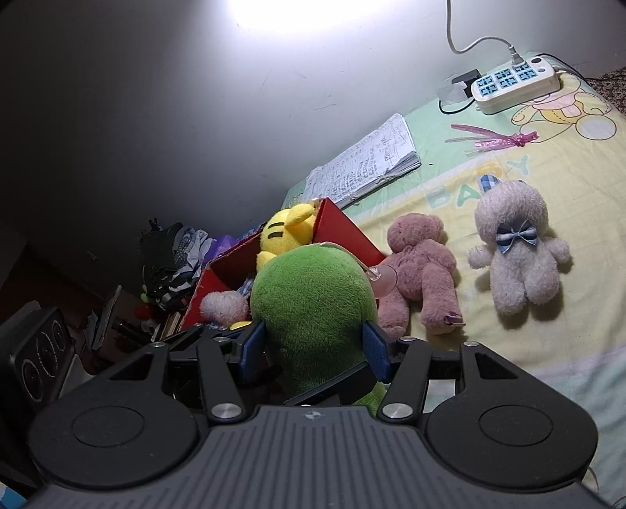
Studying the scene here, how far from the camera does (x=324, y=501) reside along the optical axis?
33 millimetres

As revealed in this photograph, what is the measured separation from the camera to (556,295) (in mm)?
196

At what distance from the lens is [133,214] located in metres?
1.061

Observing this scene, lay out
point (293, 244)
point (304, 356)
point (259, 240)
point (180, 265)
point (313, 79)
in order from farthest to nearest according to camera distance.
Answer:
point (180, 265), point (313, 79), point (259, 240), point (293, 244), point (304, 356)

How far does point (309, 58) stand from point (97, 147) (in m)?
0.827

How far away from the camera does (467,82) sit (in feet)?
1.411

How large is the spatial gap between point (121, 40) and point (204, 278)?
27.33 inches

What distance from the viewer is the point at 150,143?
767mm

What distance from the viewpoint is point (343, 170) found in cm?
61.4

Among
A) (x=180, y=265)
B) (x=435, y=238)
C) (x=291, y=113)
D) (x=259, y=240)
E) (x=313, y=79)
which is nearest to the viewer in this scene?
(x=435, y=238)

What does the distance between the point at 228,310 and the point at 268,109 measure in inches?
19.29

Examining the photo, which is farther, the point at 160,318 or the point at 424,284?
the point at 160,318

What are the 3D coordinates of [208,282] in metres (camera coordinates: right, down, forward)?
(-0.190, 0.049, 0.497)

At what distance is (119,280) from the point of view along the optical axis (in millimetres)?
1637

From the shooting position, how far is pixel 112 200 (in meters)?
1.019

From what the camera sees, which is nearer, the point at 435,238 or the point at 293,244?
the point at 293,244

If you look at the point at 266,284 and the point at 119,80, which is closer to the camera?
the point at 266,284

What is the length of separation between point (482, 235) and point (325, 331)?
196 mm

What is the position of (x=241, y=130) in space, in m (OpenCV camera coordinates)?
(-0.191, -0.326, 0.700)

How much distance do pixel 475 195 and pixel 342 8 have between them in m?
0.448

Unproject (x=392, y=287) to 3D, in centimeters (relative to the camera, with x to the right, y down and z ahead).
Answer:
(8.4, 3.6, 31.1)

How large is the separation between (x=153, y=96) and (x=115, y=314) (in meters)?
0.999

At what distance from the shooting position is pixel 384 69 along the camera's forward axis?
517 millimetres
